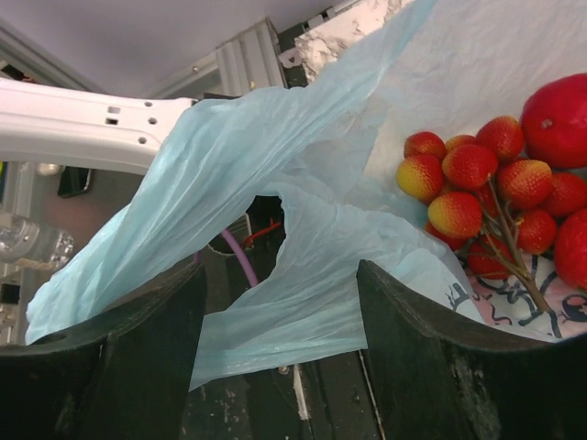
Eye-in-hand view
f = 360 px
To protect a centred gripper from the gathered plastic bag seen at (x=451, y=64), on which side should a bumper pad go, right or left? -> Right.
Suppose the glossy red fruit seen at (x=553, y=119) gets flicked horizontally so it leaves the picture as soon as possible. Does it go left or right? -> Right.
